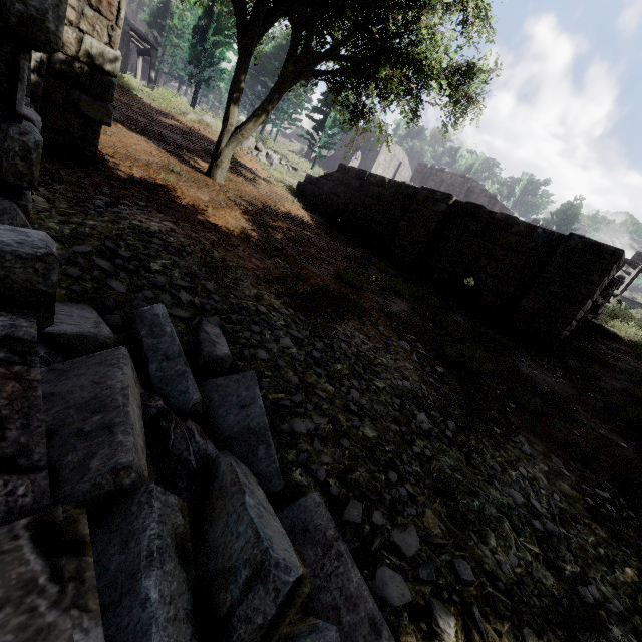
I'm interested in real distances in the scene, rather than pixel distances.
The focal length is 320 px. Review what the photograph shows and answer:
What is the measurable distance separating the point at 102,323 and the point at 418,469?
3.24 metres

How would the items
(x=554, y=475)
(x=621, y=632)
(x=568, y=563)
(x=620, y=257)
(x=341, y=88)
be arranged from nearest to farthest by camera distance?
(x=621, y=632), (x=568, y=563), (x=554, y=475), (x=620, y=257), (x=341, y=88)

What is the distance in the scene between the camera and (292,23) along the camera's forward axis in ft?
30.1

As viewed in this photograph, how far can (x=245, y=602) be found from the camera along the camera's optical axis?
1.15 m

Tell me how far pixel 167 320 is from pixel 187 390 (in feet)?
2.41

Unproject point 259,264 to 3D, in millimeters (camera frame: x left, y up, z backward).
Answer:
(1196, 1099, -6223)

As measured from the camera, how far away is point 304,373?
3.90 meters

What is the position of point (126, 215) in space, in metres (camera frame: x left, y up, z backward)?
(3.07, 1.68, -5.08)

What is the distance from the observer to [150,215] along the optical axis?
5.53 metres

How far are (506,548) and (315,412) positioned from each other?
82.3 inches

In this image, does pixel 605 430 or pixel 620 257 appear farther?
pixel 620 257

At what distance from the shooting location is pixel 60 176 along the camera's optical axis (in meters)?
5.15

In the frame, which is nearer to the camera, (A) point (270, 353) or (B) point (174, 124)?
(A) point (270, 353)

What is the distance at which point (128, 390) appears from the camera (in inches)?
67.2

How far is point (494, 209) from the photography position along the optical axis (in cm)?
2870

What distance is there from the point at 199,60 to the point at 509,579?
31.7 metres

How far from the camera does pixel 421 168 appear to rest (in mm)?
32938

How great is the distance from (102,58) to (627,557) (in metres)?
10.3

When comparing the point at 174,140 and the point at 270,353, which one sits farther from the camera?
the point at 174,140

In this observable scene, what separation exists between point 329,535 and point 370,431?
1.42 m

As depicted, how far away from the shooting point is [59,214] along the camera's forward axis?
4.22 metres

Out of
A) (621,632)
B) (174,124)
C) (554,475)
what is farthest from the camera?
(174,124)

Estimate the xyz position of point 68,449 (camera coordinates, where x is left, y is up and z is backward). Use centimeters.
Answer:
(107, -55, -136)
